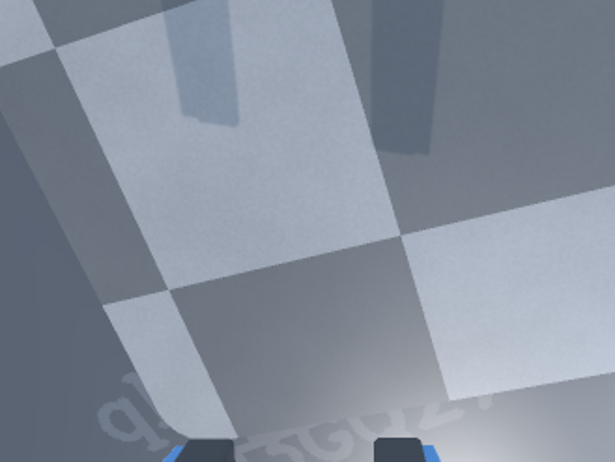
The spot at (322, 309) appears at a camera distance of 149 mm.
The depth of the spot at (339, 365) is 154 mm.
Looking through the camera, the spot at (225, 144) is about 138 mm away.
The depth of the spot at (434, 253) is 139 mm.
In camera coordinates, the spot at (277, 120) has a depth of 135 mm.
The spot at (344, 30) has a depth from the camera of 126 mm.
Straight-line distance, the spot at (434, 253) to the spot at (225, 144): 46 mm.
